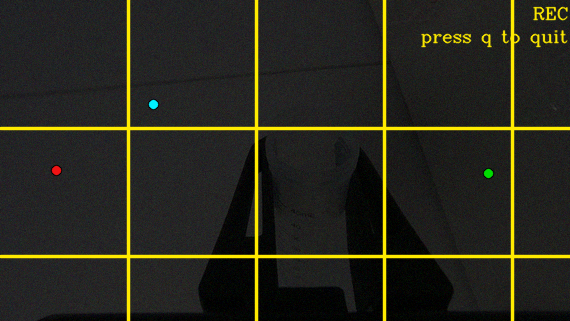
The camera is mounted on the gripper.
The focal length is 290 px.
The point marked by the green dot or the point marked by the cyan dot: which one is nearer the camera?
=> point marked by the green dot
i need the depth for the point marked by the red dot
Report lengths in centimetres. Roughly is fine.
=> 34
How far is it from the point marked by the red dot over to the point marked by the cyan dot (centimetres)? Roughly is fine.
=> 14
